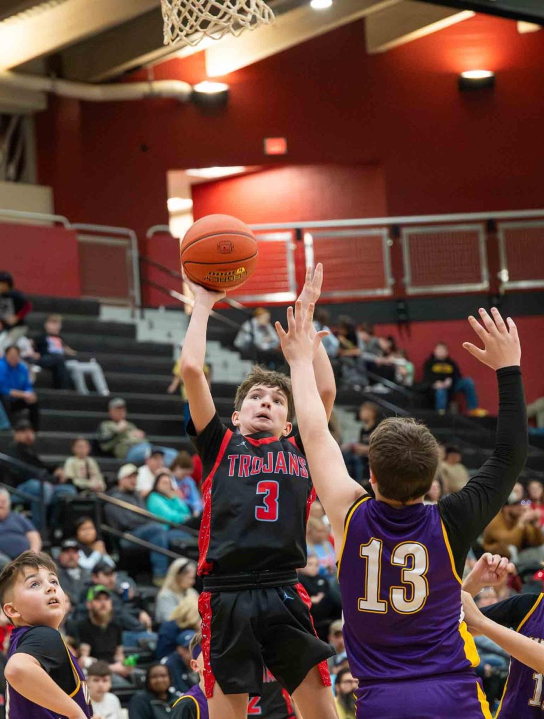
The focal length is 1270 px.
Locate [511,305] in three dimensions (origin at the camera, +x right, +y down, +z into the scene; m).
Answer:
(3.72, -0.83, 19.69)

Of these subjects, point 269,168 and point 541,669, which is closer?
point 541,669

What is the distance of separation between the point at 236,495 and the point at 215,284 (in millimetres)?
921

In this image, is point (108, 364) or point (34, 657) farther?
point (108, 364)

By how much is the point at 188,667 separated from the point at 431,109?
46.9ft

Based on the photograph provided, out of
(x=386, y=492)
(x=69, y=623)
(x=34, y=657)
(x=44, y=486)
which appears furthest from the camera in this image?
(x=44, y=486)

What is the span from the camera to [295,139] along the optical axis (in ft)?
71.9

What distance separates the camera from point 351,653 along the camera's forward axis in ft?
12.9

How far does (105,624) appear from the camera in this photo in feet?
33.8

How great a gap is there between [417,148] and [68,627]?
13617mm

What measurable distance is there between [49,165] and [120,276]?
3.39 metres

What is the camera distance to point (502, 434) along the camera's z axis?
399 centimetres

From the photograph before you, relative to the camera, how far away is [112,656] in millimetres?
10305

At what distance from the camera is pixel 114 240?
62.4ft

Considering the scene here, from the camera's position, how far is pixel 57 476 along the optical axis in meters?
12.8

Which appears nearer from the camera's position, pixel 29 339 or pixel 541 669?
pixel 541 669

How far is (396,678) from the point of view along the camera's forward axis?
3.81 metres

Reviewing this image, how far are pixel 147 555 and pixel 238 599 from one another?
7.54 m

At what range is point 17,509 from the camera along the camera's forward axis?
40.5 ft

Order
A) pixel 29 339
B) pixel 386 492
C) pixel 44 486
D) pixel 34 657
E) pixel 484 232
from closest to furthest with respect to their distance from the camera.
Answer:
pixel 386 492 < pixel 34 657 < pixel 44 486 < pixel 29 339 < pixel 484 232

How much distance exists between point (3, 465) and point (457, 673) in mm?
9499

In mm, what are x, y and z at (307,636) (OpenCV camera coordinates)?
(140, 1104, 5062)

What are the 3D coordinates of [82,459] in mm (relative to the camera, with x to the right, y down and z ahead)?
(-1983, 1043, 13258)
